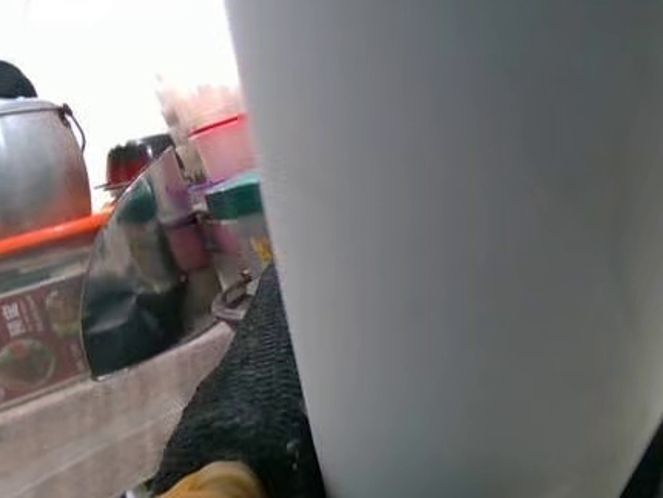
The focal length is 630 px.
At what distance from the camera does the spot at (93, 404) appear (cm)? Approx. 106.8 centimetres
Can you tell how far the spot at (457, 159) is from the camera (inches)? Approx. 1.8 inches
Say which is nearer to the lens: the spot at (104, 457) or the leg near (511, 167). The leg near (511, 167)
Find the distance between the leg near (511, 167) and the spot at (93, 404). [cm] Approx. 112.9 centimetres
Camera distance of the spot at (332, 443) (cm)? Approx. 6.4 centimetres
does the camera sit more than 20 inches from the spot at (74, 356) Yes
